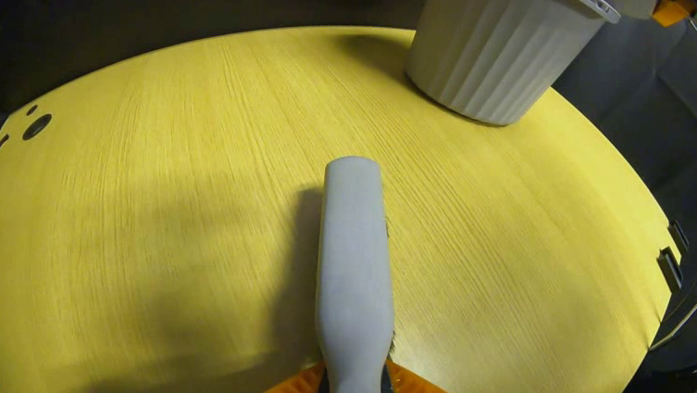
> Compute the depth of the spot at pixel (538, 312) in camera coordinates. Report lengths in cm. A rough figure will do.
The spot at pixel (538, 312) is at a depth of 19 cm.
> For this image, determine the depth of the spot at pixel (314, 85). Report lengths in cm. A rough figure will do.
The spot at pixel (314, 85) lies at roughly 30 cm from the camera.
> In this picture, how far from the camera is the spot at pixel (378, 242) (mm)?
Measured from the camera, the spot at pixel (378, 242) is 133 mm away.
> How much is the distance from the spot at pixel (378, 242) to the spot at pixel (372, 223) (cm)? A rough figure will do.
From the spot at pixel (378, 242) to the spot at pixel (372, 223) it is 1 cm.
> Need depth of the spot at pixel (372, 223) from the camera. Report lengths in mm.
The spot at pixel (372, 223) lies at roughly 139 mm from the camera.
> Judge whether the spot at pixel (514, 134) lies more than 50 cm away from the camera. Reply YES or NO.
NO
